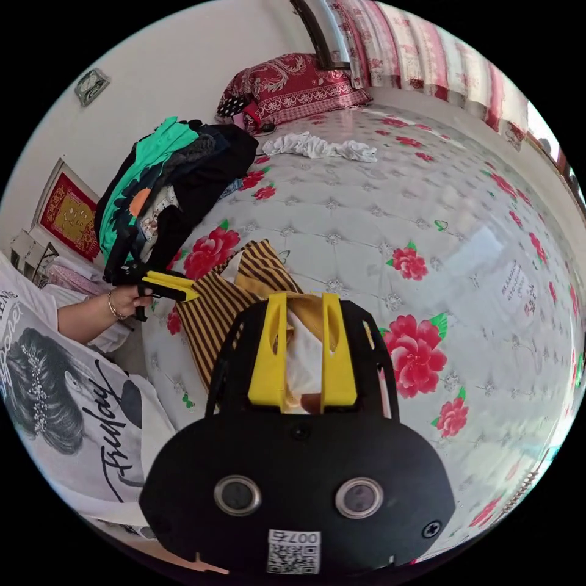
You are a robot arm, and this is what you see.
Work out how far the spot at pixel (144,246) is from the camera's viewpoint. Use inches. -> Approximately 19.3 in
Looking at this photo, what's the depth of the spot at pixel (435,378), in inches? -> Approximately 8.3 in
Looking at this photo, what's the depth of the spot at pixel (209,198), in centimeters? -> Approximately 49.1 cm
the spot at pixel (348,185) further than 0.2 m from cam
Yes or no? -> Yes
